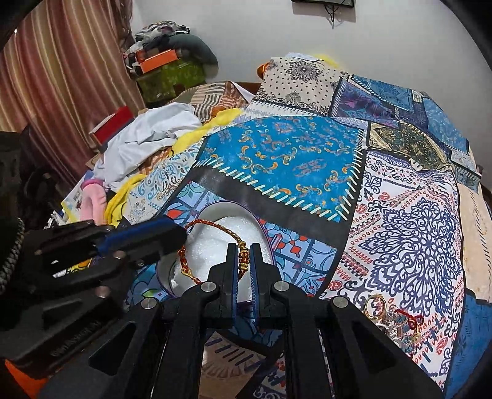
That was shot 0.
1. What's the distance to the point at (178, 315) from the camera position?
About 0.061 m from the camera.
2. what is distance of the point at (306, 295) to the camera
It's 0.073 m away.
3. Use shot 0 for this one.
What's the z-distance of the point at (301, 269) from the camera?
It's 0.159 m away.
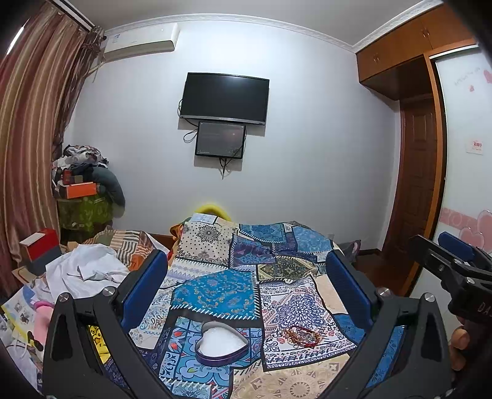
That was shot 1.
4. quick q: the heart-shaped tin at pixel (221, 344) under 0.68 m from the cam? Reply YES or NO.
YES
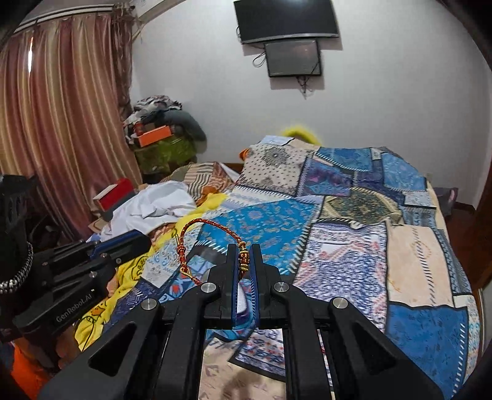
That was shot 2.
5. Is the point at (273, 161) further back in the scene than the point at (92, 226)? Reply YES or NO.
NO
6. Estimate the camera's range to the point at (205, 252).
Depth: 0.363 m.
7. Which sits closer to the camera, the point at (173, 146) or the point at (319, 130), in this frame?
Closer: the point at (319, 130)
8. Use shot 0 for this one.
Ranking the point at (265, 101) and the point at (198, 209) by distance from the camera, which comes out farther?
The point at (265, 101), it's more distant.
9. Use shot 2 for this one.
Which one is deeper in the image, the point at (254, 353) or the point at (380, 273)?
Farther: the point at (380, 273)
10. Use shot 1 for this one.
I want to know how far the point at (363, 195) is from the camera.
About 1.829 m.
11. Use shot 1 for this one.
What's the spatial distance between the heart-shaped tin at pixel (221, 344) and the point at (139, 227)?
About 1.683 m, straight-line.
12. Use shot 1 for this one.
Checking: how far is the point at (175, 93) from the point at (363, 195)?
It's about 2.180 m.
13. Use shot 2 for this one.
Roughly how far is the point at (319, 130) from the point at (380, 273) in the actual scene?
Around 1.349 m, point to point.
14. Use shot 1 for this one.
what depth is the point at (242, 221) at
Maybe 1.732 m.
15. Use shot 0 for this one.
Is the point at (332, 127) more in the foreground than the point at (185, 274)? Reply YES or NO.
NO
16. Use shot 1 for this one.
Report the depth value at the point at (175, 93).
It's about 1.439 m away.
